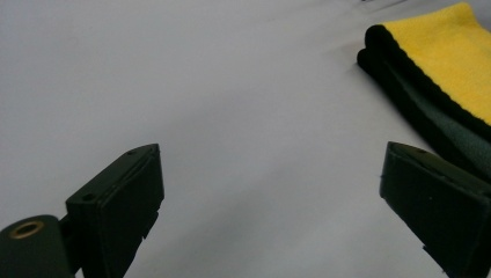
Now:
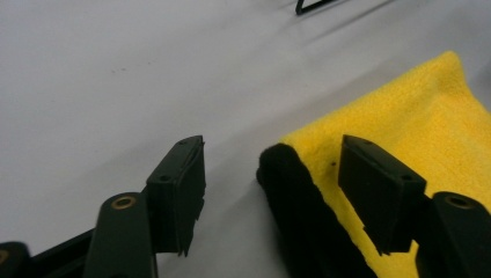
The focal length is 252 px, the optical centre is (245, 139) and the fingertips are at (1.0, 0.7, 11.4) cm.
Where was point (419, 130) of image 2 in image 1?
[449, 39]
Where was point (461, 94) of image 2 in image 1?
[473, 25]
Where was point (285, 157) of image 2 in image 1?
[384, 31]
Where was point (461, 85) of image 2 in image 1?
[473, 20]
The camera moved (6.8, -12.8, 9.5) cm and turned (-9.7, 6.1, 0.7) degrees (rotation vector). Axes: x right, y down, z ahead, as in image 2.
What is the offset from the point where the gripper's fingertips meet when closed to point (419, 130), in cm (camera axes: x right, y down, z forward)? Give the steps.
Match in image 1: (449, 39)
Lens distortion: small
Without the rotation = (449, 39) rotated by (9.7, -6.1, -0.7) degrees = (421, -6)
Parallax in y = -6 − 130 = -136 px
Pixels from centre = -6 − 139 = -145 px
Depth = (focal length × move down − pixels from centre × move ahead) / parallax = (252 × (-12.8) − (-145) × 9.5) / (-136) = (-3225.6 − (-1377.5)) / (-136) = -1848.1 / (-136) = 13.6 cm
Right of the camera = (x − centre x) × depth / focal length = (419 − 245) × 13.6 / 252 = 9.4 cm
Down from the camera = (y − centre y) × depth / focal length = (130 − 139) × 13.6 / 252 = -0.5 cm
Offset = (right, down, depth) − fingertips = (9.4, -0.5, 13.6) − (1.0, 0.7, 11.4) = (8.4, -1.2, 2.2) cm
Would the fingertips close on that exact spot? no
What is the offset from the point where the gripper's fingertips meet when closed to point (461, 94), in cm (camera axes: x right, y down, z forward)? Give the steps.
Match in image 1: (473, 25)
Lens distortion: small
Without the rotation = (473, 25) rotated by (9.7, -6.1, -0.7) degrees = (445, -21)
Parallax in y = -21 − 94 = -115 px
Pixels from centre = -21 − 139 = -160 px
Depth = (focal length × move down − pixels from centre × move ahead) / parallax = (252 × (-12.8) − (-160) × 9.5) / (-115) = (-3225.6 − (-1520)) / (-115) = -1705.6 / (-115) = 14.8 cm
Right of the camera = (x − centre x) × depth / focal length = (461 − 245) × 14.8 / 252 = 12.7 cm
Down from the camera = (y − centre y) × depth / focal length = (94 − 139) × 14.8 / 252 = -2.6 cm
Offset = (right, down, depth) − fingertips = (12.7, -2.6, 14.8) − (1.0, 0.7, 11.4) = (11.7, -3.3, 3.4) cm
Would the fingertips close on that exact spot? no
